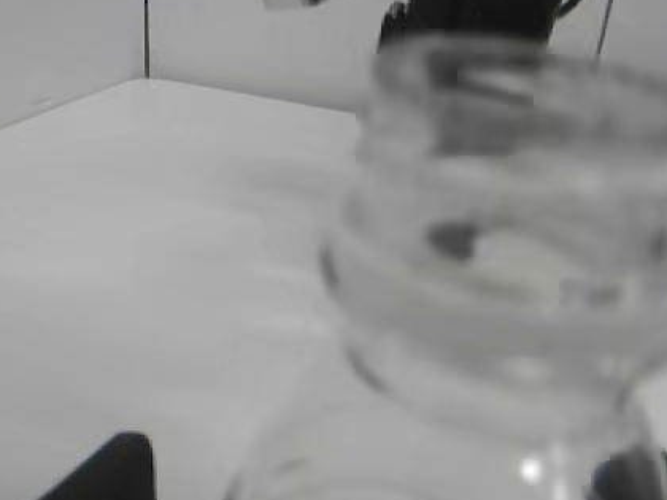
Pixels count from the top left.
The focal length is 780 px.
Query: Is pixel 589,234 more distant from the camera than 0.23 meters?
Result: Yes
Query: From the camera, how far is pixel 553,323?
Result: Depth: 37.3 centimeters.
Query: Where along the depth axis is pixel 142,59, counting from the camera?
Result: About 68.9 centimeters.
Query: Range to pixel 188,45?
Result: Pixel 188,45 sits about 69.5 centimeters away.
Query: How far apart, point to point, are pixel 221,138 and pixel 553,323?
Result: Close to 30.4 centimeters.
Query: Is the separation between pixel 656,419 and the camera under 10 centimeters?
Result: No
